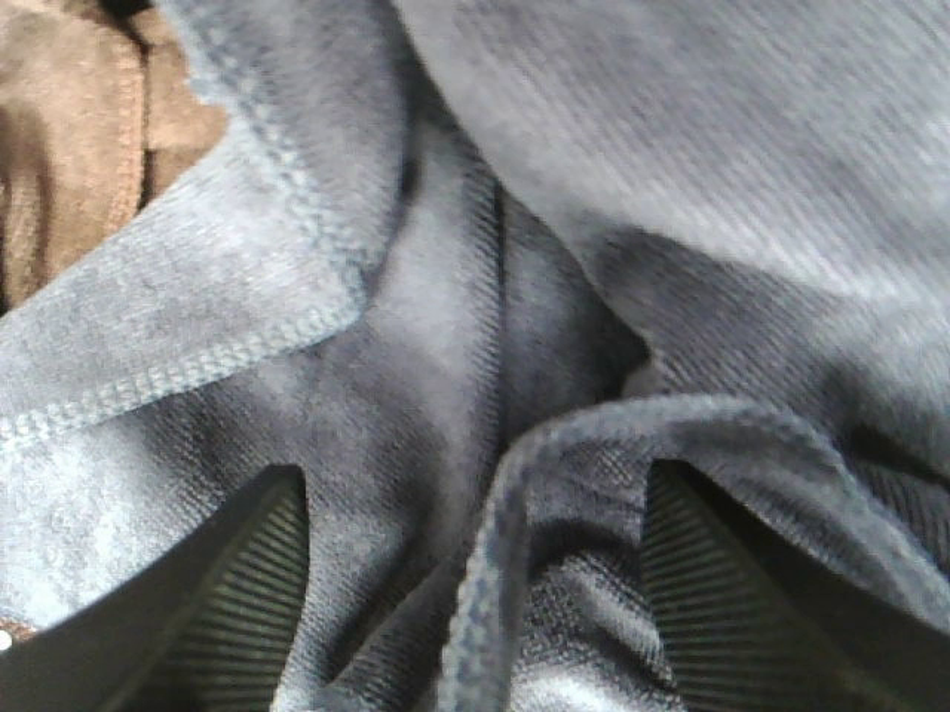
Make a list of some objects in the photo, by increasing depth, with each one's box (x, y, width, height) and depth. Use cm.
gray cloth: [0, 0, 950, 712], 13.2 cm
brown cloth: [0, 0, 224, 309], 15.1 cm

